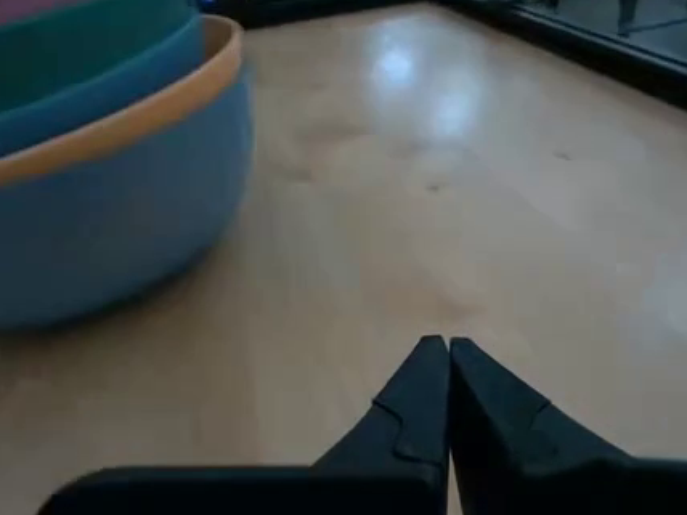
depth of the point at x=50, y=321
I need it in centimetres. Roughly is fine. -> Roughly 19 cm.
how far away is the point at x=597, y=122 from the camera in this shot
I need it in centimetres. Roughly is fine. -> It's about 28 cm away.
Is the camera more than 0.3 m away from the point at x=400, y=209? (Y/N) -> N
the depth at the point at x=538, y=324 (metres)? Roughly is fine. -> 0.16 m or so.
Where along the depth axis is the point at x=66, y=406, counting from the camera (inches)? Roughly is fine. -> Close to 7 in.
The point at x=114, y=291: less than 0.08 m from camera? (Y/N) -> N
